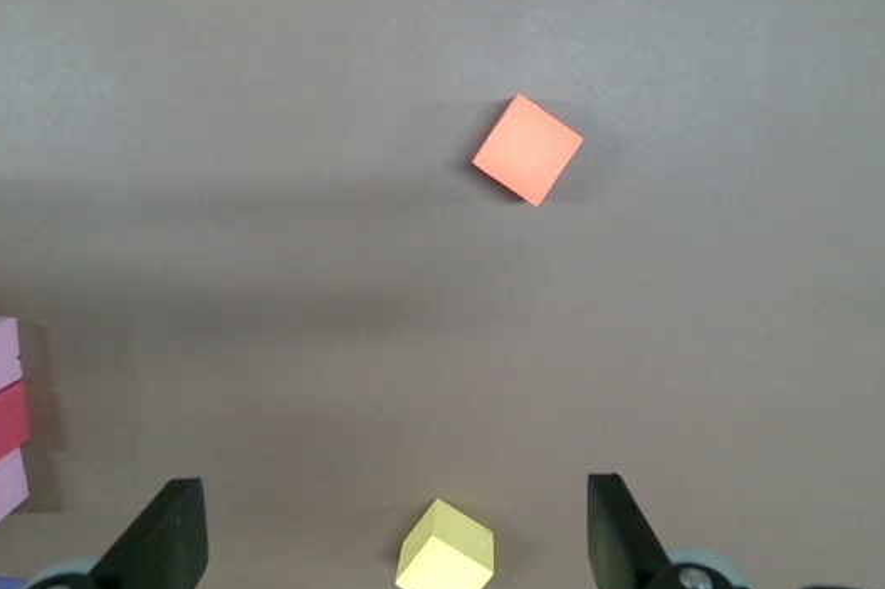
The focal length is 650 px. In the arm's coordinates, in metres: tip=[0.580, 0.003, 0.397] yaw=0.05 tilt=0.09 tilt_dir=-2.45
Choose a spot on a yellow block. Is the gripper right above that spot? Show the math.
Yellow block: at (445, 556)
Going straight down, the gripper lands at: (458, 238)
Gap right in the image ≈ -0.011 m
Gap up in the image ≈ -0.265 m
Image right, in the arm's axes = (cos(yaw), sin(yaw)) = (cos(0.05), sin(0.05)) = (0.999, 0.050)
Image up, in the arm's axes = (-sin(yaw), cos(yaw)) = (-0.050, 0.999)
Move = gap right × image right + gap up × image up = -0.011 × (0.999, 0.050) + (-0.265) × (-0.050, 0.999) = (0.002, -0.265) m
Goal = tip + move = (0.580, 0.003) + (0.002, -0.265) = (0.582, -0.262) m
Distance to move = √(0.002² + (-0.265)²) = 0.265 m
Lined up (within 0.02 m)? 0.265 ≥ 0.02, so no
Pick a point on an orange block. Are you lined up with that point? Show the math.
Orange block: at (528, 150)
Going straight down, the gripper lands at: (458, 238)
Gap right in the image ≈ 0.055 m
Gap up in the image ≈ 0.075 m
Image right, in the arm's axes = (cos(yaw), sin(yaw)) = (cos(0.05), sin(0.05)) = (0.999, 0.050)
Image up, in the arm's axes = (-sin(yaw), cos(yaw)) = (-0.050, 0.999)
Move = gap right × image right + gap up × image up = 0.055 × (0.999, 0.050) + 0.075 × (-0.050, 0.999) = (0.051, 0.078) m
Goal = tip + move = (0.580, 0.003) + (0.051, 0.078) = (0.631, 0.081) m
Distance to move = √(0.051² + 0.078²) = 0.093 m
Lined up (within 0.02 m)? 0.093 ≥ 0.02, so no
